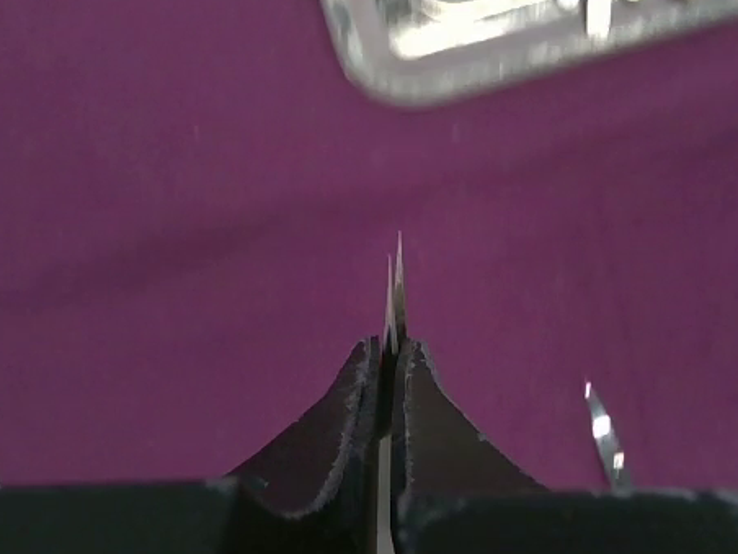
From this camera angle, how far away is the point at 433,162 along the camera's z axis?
0.940 ft

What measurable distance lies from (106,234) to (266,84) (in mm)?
100

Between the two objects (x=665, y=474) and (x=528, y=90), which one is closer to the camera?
(x=528, y=90)

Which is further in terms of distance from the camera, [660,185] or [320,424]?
[660,185]

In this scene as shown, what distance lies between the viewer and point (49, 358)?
0.312 metres

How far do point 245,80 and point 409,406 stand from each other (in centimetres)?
21.9

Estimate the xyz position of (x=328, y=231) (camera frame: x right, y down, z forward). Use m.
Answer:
(-0.018, -0.021, 0.295)

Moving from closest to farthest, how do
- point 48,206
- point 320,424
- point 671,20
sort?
1. point 320,424
2. point 671,20
3. point 48,206

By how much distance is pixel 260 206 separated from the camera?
0.293 metres

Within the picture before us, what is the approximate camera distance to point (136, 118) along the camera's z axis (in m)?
0.288

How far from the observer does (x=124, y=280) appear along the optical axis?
0.995 ft

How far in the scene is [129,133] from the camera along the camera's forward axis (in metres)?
0.290

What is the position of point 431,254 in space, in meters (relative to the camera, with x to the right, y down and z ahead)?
(0.030, -0.011, 0.295)

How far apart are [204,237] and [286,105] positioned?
7.1 cm

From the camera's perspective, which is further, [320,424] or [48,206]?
[48,206]

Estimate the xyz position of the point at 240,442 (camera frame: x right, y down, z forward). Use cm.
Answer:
(-6.1, 7.9, 31.7)

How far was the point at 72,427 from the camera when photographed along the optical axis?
31.8 centimetres

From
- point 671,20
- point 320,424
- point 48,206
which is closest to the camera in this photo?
point 320,424

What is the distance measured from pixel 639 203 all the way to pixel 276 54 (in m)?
0.179

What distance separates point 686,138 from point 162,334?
0.855 ft

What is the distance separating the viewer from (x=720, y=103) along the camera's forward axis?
276 millimetres

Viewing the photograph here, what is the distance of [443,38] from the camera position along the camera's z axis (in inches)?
10.91

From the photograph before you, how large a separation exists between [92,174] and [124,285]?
0.170 ft
